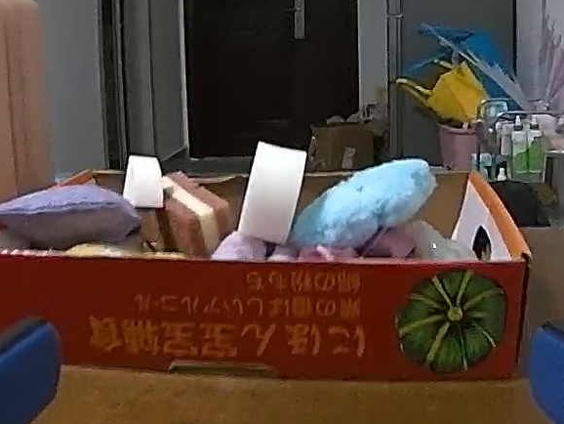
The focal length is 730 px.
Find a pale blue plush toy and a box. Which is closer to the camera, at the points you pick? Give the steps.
Pale blue plush toy: pixel (390, 192), depth ≈ 43.2 cm
Box: pixel (303, 320), depth ≈ 38.0 cm
Comparison: 38.0 < 43.2
Answer: box
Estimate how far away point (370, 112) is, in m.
4.88
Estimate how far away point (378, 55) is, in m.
4.89
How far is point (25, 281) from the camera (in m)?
0.39
